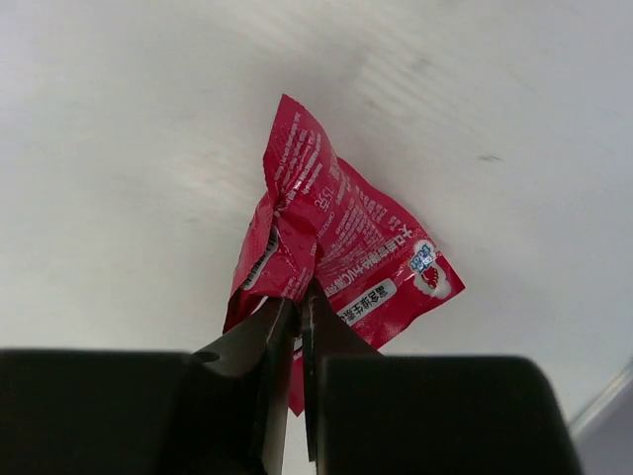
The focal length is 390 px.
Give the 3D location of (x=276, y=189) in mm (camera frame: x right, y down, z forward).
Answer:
(-12, -16, 115)

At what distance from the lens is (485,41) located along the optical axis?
0.136m

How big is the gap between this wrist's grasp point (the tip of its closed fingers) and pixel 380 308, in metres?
0.032

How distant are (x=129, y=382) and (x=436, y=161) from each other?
0.143 m

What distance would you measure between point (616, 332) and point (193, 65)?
0.219 meters

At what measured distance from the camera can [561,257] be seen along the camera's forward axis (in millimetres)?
167

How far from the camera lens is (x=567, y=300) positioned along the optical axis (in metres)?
0.175

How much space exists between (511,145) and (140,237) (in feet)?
0.515

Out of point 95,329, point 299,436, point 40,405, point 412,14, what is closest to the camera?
point 40,405

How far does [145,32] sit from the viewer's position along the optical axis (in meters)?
0.136

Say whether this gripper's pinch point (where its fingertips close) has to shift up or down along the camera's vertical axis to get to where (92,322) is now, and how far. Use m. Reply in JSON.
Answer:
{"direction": "down", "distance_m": 0.021}

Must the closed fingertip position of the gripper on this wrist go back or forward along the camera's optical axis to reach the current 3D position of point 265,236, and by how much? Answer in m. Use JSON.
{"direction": "back", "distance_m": 0.036}

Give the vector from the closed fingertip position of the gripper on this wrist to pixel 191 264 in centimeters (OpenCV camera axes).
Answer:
(-4.9, -0.7, 2.2)

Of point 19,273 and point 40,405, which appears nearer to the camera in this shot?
point 40,405

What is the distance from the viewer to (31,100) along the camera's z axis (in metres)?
0.146

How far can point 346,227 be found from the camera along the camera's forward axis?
0.424 ft

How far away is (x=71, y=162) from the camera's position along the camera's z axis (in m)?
0.154

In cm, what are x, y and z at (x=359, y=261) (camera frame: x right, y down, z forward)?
(1.5, 0.7, 14.0)

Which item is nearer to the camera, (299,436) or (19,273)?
(299,436)

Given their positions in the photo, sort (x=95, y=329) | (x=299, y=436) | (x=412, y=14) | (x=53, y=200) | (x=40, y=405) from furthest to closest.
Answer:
1. (x=95, y=329)
2. (x=53, y=200)
3. (x=412, y=14)
4. (x=299, y=436)
5. (x=40, y=405)

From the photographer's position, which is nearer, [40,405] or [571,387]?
[40,405]

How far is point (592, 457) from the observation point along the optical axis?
0.702ft

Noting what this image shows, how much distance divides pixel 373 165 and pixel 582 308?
11.9 cm

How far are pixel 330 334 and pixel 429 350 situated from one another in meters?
0.114

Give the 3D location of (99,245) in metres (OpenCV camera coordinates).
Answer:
(-0.095, 0.001, 0.168)

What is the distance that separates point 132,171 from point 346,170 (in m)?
0.086

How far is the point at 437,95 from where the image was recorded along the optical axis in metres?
0.143
